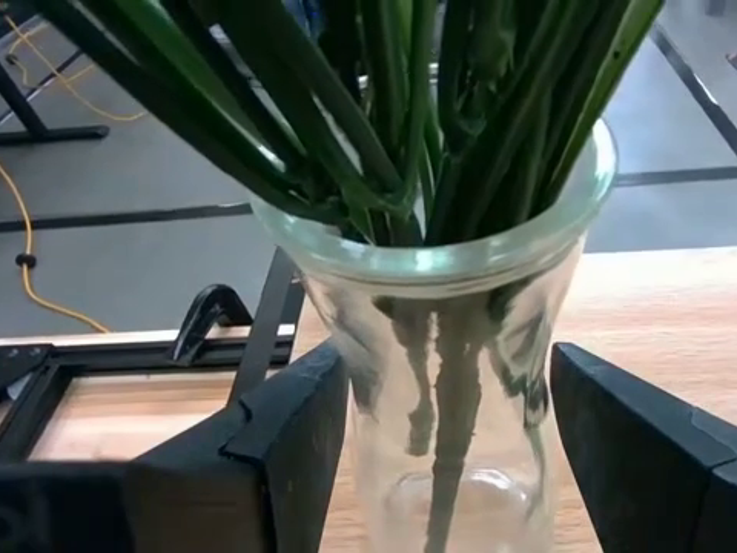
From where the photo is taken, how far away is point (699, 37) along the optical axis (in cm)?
240.3

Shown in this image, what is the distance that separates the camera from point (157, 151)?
243.2cm

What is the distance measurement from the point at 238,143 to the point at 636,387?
0.071 metres

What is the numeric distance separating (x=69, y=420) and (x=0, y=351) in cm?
9.4

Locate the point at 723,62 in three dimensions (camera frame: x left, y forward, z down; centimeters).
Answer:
(-168.8, 220.8, -102.0)

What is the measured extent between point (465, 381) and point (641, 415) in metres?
0.028

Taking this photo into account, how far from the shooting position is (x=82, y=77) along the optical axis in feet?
10.447

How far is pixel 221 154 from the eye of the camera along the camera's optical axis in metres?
0.062

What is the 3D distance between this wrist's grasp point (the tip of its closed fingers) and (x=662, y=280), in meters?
0.151

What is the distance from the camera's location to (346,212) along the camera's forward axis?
70 mm

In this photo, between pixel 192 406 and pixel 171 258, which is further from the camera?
pixel 171 258

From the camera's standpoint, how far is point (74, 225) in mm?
2117

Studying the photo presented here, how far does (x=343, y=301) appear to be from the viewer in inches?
2.96

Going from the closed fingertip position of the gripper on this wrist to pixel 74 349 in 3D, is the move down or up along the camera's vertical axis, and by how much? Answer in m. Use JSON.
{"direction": "down", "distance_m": 0.040}

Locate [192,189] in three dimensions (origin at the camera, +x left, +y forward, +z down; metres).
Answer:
(0.734, 2.165, -0.365)

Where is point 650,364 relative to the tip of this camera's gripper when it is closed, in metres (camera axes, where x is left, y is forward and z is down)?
(-0.090, 0.075, 0.014)

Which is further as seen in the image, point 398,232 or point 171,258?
point 171,258

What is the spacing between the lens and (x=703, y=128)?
1.909 metres

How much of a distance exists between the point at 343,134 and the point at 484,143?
0.060 feet

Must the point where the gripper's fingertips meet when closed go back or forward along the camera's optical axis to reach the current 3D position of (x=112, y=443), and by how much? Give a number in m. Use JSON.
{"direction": "forward", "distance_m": 0.269}

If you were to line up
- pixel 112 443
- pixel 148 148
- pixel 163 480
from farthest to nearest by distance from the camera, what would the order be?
pixel 148 148, pixel 112 443, pixel 163 480

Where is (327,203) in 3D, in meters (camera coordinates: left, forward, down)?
(0.005, 0.069, -0.010)

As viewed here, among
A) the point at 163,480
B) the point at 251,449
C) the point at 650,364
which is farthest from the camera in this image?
the point at 650,364

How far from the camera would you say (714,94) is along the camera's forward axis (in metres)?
2.052

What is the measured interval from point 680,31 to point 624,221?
1582mm

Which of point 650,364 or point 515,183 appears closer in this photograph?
point 515,183

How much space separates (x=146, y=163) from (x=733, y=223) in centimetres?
239.2
